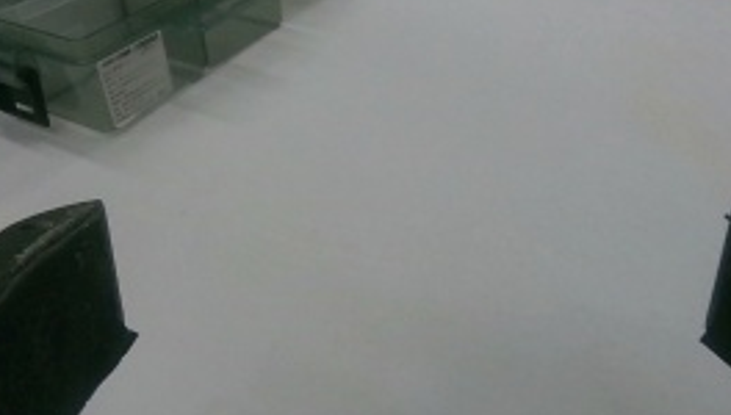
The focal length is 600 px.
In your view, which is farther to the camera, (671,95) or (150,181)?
(671,95)

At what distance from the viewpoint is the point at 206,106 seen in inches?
10.51

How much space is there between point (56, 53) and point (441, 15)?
201mm

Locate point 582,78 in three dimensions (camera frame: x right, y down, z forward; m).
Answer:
(0.101, -0.060, 0.281)

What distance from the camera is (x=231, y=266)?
192mm

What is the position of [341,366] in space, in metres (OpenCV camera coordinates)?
(-0.006, 0.043, 0.163)

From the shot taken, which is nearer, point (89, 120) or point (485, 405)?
point (485, 405)

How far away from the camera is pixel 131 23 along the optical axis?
23.6 centimetres

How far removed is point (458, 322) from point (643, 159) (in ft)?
0.371

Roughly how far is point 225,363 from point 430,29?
225mm

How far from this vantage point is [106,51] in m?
0.228

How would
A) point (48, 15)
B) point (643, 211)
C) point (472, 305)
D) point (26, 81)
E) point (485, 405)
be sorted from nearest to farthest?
point (485, 405), point (472, 305), point (643, 211), point (26, 81), point (48, 15)

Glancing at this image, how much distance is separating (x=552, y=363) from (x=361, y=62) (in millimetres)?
184

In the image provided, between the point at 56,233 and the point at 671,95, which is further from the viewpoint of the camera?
the point at 671,95

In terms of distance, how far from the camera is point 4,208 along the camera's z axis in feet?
0.705

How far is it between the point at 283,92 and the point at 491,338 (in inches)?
6.20

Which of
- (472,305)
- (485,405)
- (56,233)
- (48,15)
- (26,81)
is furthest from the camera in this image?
(48,15)

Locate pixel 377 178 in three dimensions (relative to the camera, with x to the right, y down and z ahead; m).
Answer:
(0.005, -0.011, 0.227)

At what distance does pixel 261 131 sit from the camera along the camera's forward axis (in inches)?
9.90

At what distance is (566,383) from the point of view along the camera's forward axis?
157mm

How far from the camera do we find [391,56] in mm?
302

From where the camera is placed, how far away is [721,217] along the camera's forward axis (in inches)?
8.14
